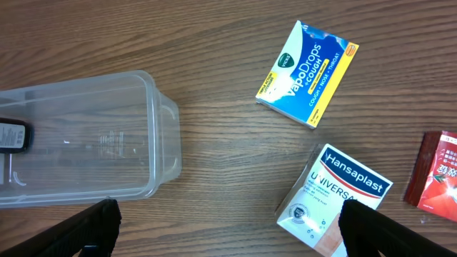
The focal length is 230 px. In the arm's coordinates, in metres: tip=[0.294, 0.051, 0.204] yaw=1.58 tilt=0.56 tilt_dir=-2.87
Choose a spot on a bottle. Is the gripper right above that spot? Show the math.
Bottle: pixel (15, 128)
Going straight down, the gripper lands at: (253, 171)
Error right in the picture ≈ -0.362 m
Error up in the picture ≈ 0.060 m
Picture right, in the arm's axes = (cos(yaw), sin(yaw)) = (cos(1.58), sin(1.58)) = (-0.009, 1.000)
Picture up, in the arm's axes = (-sin(yaw), cos(yaw)) = (-1.000, -0.009)
Move = error right × picture right + error up × picture up = -0.362 × (-0.009, 1.000) + 0.060 × (-1.000, -0.009) = (-0.057, -0.363) m
New position = tip + move = (0.294, 0.051) + (-0.057, -0.363) = (0.237, -0.312) m
Length of the move = √((-0.057)² + (-0.363)²) = 0.367 m
Lined up (within 0.02 m)? 0.367 ≥ 0.02, so no
